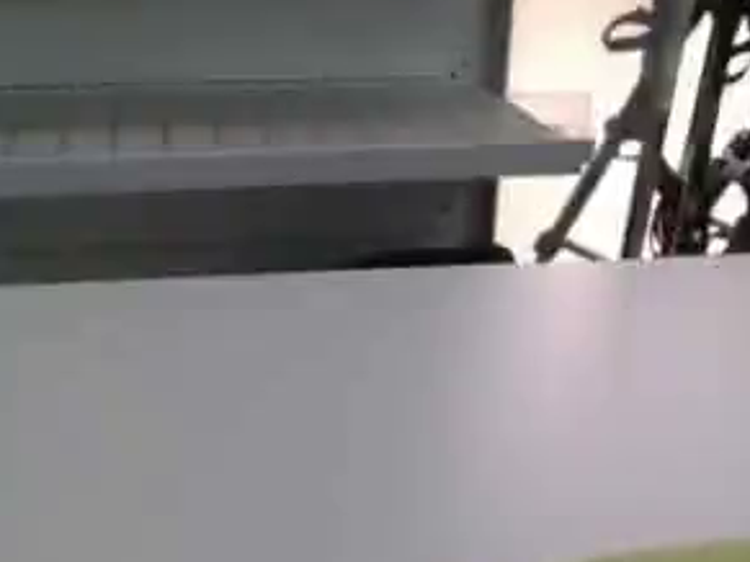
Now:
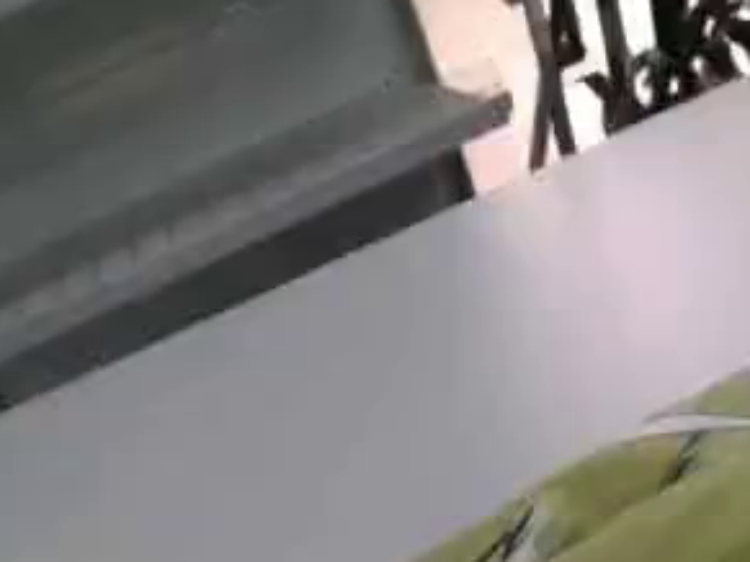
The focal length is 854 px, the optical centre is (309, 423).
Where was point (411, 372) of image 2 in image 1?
[536, 509]
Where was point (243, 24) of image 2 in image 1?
out of view
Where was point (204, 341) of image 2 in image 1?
[205, 310]
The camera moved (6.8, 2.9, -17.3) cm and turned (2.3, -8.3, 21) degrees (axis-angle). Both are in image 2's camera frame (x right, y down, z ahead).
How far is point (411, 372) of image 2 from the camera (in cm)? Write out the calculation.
Match in image 1: (536, 509)
Lens distortion: small
With the camera's turn undone = (536, 509) rotated by (-2.3, 8.3, -21) degrees = (696, 433)
Parallax in x = 696 − 411 = 285 px
Pixels from centre = 696 − 309 = 387 px
Depth = (focal length × move right − pixels from centre × move ahead) / parallax = (854 × 6.8 − 387 × (-17.3)) / 285 = (5807.2 − (-6695.1)) / 285 = 12502.3 / 285 = 43.9 cm
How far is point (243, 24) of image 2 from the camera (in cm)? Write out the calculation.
Match in image 1: out of view, so can't triangulate
Estimated depth ≈ 133.9 cm
